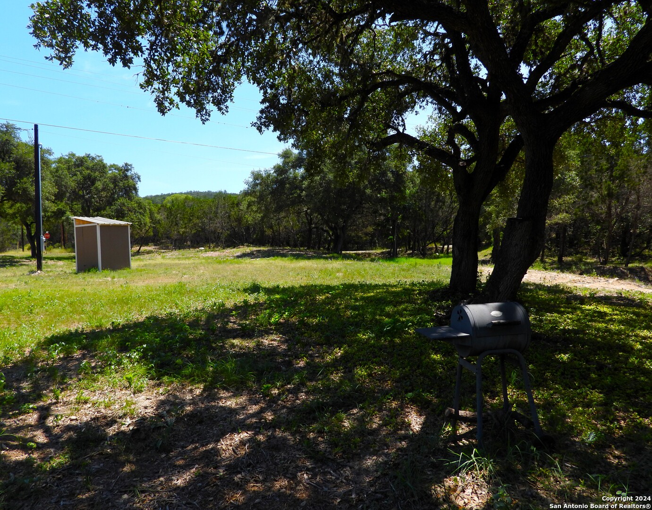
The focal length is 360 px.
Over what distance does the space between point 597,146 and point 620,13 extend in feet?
12.9

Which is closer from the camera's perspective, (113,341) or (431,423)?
(431,423)

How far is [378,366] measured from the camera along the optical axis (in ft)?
15.7

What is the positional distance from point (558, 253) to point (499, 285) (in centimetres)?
2515

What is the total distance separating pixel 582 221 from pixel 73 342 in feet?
107

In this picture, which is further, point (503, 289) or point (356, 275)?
point (356, 275)

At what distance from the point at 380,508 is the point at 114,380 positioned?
11.9 feet

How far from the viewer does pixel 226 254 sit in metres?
31.8

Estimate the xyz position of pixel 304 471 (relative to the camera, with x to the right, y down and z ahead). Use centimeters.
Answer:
(-17, 171, 287)

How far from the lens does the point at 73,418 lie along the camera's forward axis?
3.77 metres

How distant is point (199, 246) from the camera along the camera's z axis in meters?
56.5

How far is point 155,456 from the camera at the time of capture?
313 centimetres

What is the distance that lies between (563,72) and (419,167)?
4495mm

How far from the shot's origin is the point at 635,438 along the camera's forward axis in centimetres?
312

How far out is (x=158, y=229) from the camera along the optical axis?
54344 millimetres

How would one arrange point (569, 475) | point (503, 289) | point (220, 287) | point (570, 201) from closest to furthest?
point (569, 475)
point (503, 289)
point (220, 287)
point (570, 201)

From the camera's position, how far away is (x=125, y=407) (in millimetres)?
3910

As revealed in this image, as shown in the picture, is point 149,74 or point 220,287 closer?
point 149,74

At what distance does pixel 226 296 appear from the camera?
32.1 feet

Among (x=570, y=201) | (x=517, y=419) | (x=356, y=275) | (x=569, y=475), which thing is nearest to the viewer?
(x=569, y=475)

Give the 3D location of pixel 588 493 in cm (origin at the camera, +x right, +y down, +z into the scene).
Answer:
(178, 162, 247)

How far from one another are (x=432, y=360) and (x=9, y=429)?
15.4 ft

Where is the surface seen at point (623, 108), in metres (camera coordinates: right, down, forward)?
(5.67, -2.78, 6.95)
